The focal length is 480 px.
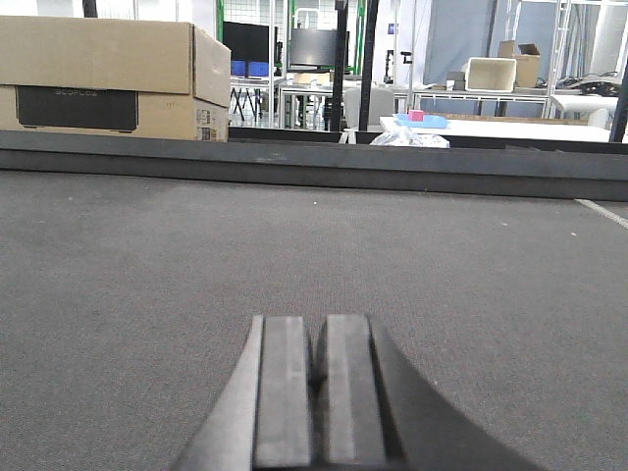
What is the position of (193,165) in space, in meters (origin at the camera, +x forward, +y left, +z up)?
(0.924, 0.227, 0.103)

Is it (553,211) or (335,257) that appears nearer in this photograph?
(335,257)

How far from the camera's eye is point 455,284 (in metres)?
0.540

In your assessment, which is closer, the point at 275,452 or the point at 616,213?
the point at 275,452

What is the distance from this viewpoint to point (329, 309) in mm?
479

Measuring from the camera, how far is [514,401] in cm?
35.6

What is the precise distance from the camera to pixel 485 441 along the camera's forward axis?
0.074m

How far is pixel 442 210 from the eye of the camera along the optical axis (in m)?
0.797

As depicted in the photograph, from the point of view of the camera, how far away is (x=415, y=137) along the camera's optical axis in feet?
5.224

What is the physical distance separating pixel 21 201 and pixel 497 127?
1.918 m

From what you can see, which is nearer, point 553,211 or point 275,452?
point 275,452

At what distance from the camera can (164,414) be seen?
13.08 inches

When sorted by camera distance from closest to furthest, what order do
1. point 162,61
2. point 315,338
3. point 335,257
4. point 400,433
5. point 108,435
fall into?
point 400,433 → point 108,435 → point 315,338 → point 335,257 → point 162,61

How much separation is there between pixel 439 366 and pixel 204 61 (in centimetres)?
76.1

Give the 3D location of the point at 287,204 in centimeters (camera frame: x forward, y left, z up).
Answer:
(80.4, 4.2, 2.5)

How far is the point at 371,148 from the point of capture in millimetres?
973

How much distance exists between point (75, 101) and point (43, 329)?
2.070 ft

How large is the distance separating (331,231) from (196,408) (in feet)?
1.266

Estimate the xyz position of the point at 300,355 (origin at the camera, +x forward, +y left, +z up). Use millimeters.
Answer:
(97, 3, -27)

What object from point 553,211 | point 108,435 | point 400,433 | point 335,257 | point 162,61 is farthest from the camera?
point 162,61

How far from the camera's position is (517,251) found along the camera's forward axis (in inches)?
25.16

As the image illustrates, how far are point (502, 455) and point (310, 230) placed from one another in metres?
0.625

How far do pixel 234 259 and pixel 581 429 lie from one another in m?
0.387
